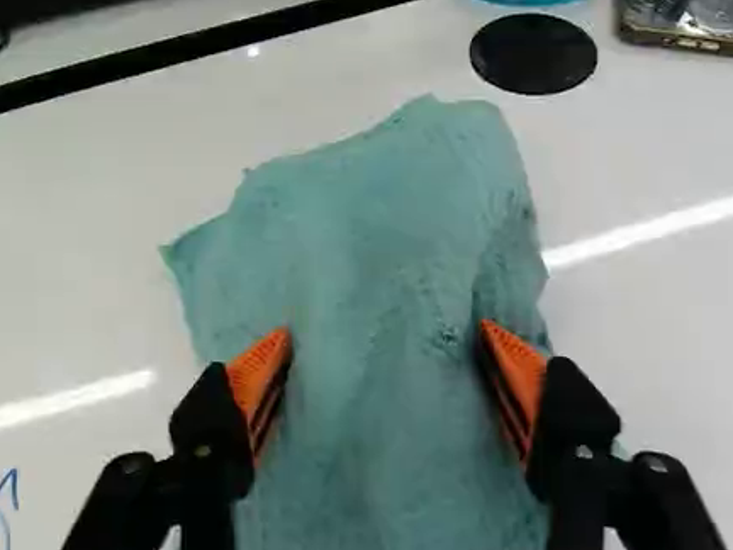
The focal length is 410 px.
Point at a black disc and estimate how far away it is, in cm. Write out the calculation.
Position in the image: (530, 55)
Opposite edges: (470, 54), (596, 54)
Size in the image = 596 - 470 = 126 px
Actual size: about 8.8 cm
Distance = focal length * actual size / size in the image = 410 * 8.8 / 126 = 28.6 cm
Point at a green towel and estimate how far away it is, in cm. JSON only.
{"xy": [375, 241], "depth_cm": 18.7}
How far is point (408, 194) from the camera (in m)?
0.202
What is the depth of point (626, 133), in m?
0.255
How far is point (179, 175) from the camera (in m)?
0.266
